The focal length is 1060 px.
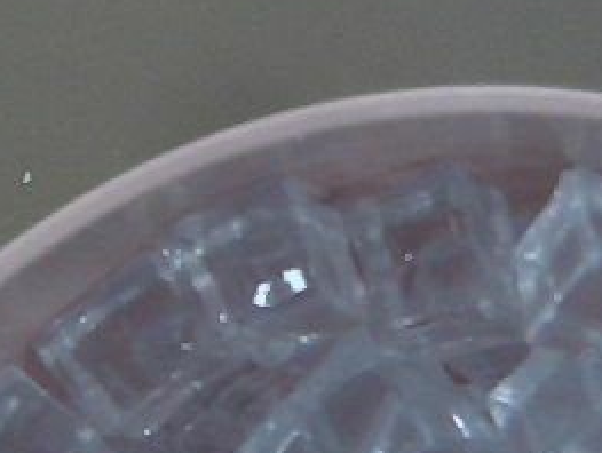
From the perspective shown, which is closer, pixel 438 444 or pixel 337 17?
pixel 438 444

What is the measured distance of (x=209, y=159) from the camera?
0.155 m

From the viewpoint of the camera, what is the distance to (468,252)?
16.3 centimetres

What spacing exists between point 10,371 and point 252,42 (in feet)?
0.311

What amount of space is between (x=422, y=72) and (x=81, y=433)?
109mm

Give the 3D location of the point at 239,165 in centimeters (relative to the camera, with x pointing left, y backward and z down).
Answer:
(0.9, -15.4, -0.9)

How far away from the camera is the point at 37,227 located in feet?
0.723

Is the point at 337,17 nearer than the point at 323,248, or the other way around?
the point at 323,248

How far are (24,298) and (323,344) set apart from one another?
0.154 feet

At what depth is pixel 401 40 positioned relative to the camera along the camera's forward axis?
0.227 m

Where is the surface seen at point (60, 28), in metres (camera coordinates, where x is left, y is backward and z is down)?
(0.051, -0.220, -0.042)

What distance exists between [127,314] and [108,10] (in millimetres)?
84

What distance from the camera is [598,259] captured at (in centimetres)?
15.9

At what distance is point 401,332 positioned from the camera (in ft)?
0.552

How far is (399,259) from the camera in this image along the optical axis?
0.164 metres

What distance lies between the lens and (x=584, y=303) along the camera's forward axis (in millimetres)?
161

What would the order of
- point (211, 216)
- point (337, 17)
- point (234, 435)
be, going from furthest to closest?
point (337, 17)
point (234, 435)
point (211, 216)

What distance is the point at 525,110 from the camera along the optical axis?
135mm

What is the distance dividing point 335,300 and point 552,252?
0.108ft

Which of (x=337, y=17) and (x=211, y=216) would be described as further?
(x=337, y=17)

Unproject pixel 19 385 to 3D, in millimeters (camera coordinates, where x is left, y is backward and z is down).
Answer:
(42, -160, 24)

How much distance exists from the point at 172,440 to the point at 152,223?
0.127 feet

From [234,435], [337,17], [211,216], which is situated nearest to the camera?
[211,216]
